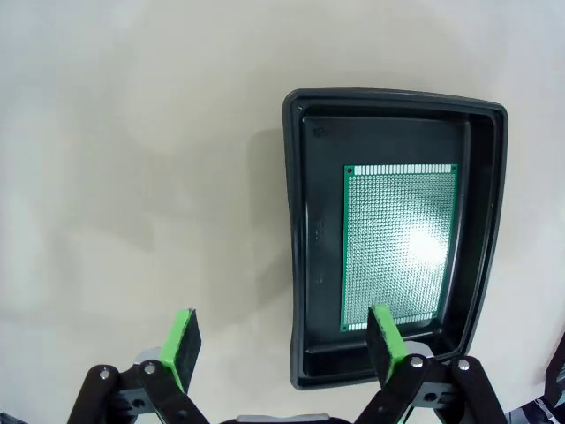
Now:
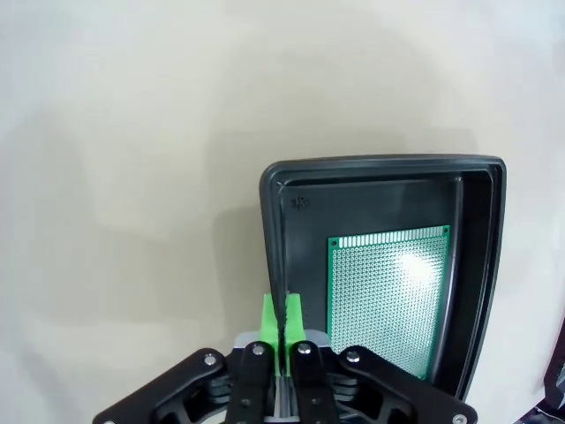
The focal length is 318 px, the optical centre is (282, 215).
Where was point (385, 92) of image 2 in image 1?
[376, 37]
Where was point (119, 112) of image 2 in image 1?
[145, 49]
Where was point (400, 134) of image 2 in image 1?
[390, 76]
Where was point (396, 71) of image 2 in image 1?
[390, 20]
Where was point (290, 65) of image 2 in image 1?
[287, 12]
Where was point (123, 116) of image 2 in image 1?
[148, 52]
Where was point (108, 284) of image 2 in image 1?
[125, 186]
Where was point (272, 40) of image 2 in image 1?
out of view
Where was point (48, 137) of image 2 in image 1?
[89, 68]
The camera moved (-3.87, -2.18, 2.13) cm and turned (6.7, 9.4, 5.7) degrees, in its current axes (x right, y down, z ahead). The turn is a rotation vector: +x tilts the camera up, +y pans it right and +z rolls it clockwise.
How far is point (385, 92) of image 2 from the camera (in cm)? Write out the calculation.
Match in image 1: (376, 37)
Lens distortion: too large to triangulate
Depth by eye ≈ 16.0 cm
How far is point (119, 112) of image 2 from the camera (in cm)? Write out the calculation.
Match in image 1: (145, 49)
Lens distortion: too large to triangulate
Depth by eye ≈ 13.1 cm
